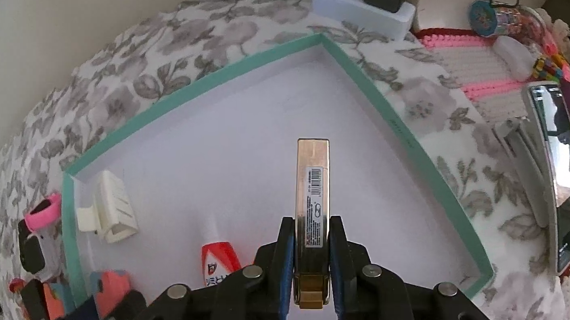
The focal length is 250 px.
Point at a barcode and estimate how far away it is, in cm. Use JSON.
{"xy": [316, 172], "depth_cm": 11.8}
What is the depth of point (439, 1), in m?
0.23
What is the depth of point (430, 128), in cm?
19.0
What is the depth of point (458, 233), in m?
0.14
